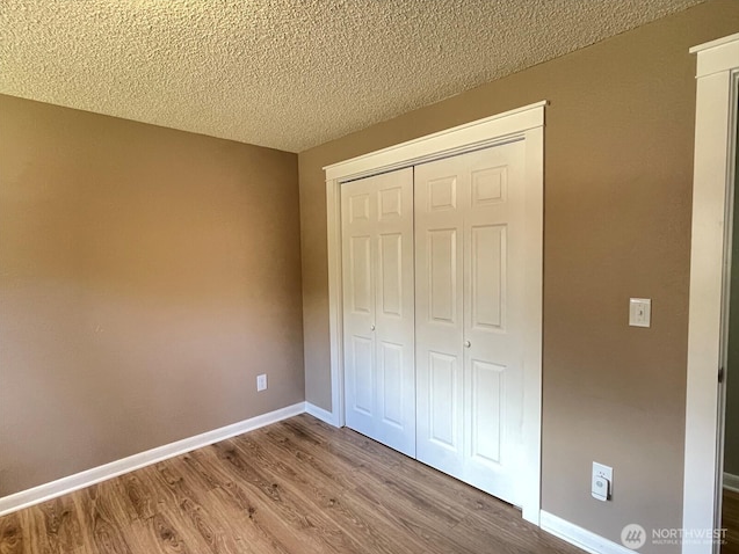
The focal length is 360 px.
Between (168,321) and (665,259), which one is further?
(168,321)

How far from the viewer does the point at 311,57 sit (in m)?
1.70

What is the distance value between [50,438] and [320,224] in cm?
225

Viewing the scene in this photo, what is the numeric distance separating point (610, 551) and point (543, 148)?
188 cm

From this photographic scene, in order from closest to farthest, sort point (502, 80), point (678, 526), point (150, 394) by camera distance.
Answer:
point (678, 526) < point (502, 80) < point (150, 394)

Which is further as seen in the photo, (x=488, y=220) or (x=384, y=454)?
(x=384, y=454)

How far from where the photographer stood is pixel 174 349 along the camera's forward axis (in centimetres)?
263

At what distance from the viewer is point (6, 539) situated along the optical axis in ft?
6.06

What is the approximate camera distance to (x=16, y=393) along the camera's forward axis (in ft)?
6.77

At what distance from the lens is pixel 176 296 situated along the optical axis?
8.62 ft

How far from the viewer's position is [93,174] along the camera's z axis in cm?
228

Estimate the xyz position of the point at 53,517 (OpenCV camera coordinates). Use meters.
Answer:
(-1.75, 1.33, 2.02)

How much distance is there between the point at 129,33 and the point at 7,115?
117 centimetres

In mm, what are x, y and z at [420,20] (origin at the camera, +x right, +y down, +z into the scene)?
(203, -1023, 1451)

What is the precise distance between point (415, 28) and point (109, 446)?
9.75 feet

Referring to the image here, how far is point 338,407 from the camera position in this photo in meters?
3.04

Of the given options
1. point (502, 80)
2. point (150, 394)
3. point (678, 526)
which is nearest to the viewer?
point (678, 526)

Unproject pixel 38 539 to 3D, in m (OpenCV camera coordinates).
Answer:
(-1.68, 1.34, 1.85)

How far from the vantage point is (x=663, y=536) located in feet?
4.93

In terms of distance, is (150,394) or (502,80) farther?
(150,394)

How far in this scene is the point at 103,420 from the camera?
2.35 meters

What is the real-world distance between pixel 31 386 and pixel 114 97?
1729 mm

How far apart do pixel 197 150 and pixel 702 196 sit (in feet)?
9.62
